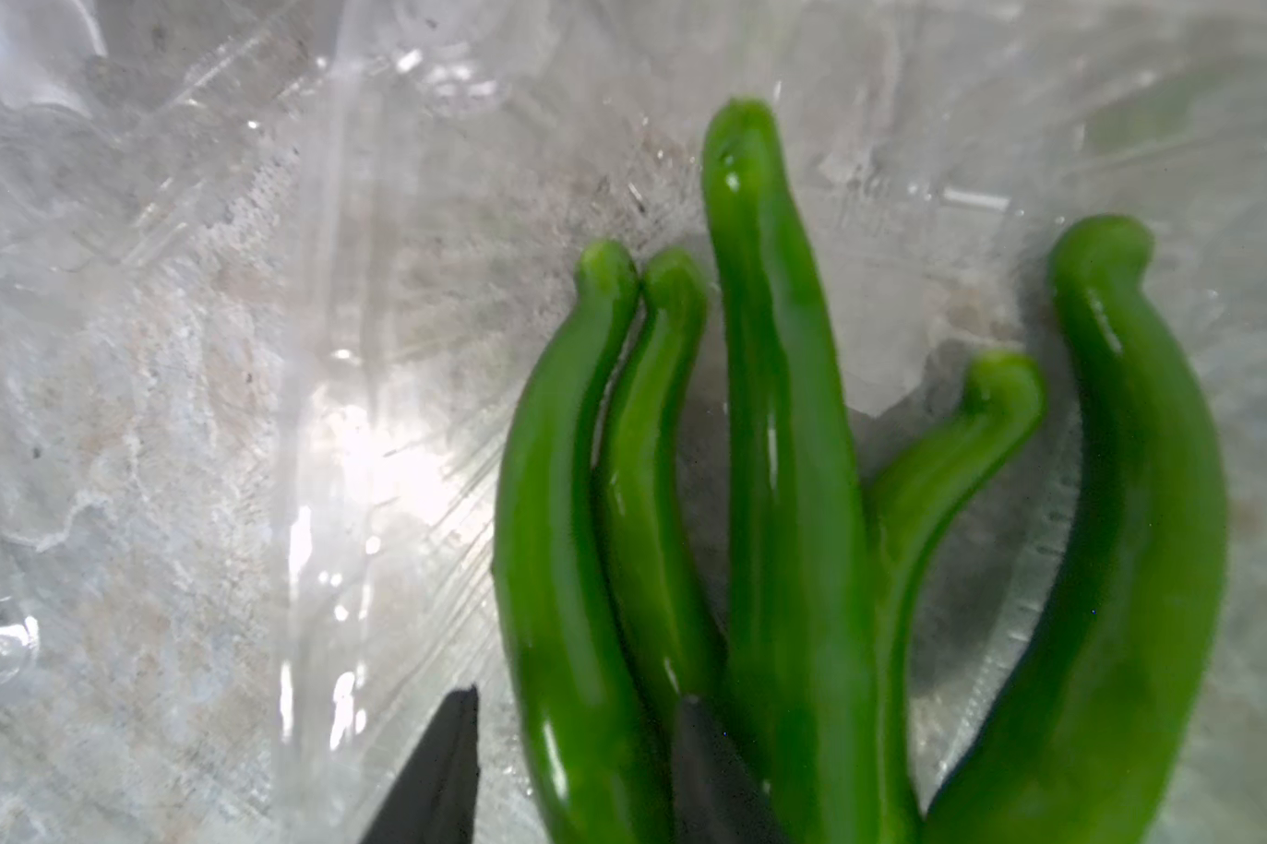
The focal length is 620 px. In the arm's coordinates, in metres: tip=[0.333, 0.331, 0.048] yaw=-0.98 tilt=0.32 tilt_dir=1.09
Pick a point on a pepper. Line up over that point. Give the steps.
Pepper: at (1045, 802)
Where the gripper would land: (595, 725)
Gap right in the image ≈ 0.064 m
Gap up in the image ≈ -0.004 m
Image right, in the arm's axes = (cos(yaw), sin(yaw)) = (cos(-0.98), sin(-0.98)) = (0.557, -0.830)
Image up, in the arm's axes = (-sin(yaw), cos(yaw)) = (0.830, 0.557)
Move = gap right × image right + gap up × image up = 0.064 × (0.557, -0.830) + (-0.004) × (0.830, 0.557) = (0.032, -0.055) m
New position = tip + move = (0.333, 0.331) + (0.032, -0.055) = (0.365, 0.276) m
Distance to move = √(0.032² + (-0.055)²) = 0.064 m
Lined up before the move (within 0.02 m)? 0.064 ≥ 0.02, so no
